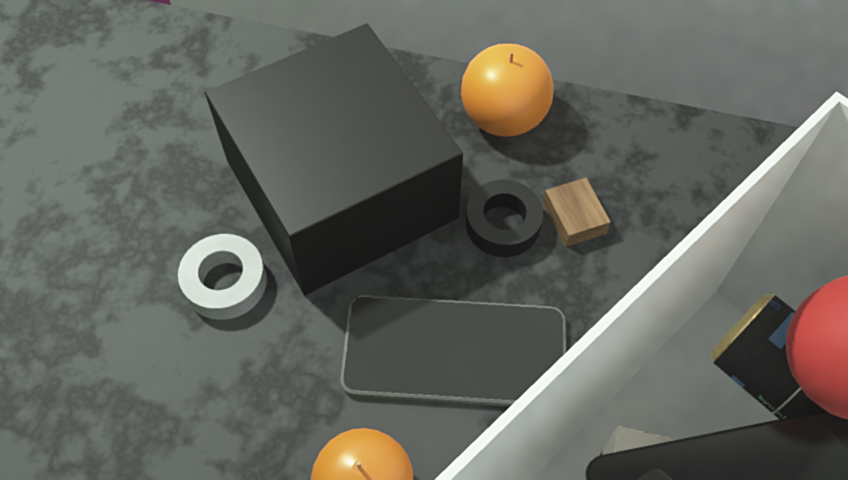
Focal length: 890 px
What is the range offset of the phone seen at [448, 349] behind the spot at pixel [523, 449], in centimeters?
15.9 centimeters.

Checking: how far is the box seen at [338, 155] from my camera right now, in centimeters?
59.7 centimeters.

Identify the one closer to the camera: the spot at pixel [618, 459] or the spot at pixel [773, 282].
The spot at pixel [618, 459].

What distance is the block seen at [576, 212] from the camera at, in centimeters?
65.6 centimeters.

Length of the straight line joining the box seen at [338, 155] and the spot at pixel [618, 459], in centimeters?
27.1 centimeters.

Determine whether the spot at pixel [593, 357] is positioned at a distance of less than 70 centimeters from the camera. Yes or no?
Yes.

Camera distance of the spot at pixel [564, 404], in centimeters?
45.3 centimeters.

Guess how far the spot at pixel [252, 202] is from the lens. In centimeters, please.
66.8 centimeters.

